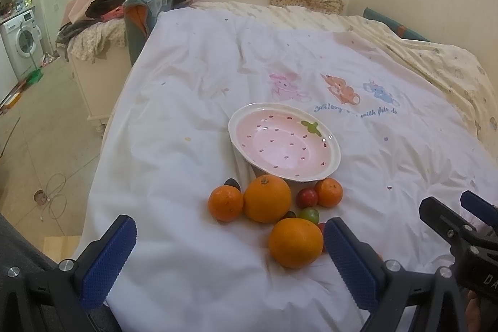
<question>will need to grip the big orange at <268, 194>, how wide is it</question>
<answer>Around 60mm, I'd say.</answer>
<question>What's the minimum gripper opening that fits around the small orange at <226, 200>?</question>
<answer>It's about 44mm across.</answer>
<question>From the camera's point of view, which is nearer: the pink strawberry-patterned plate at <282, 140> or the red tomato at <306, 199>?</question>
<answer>The red tomato is closer.</answer>
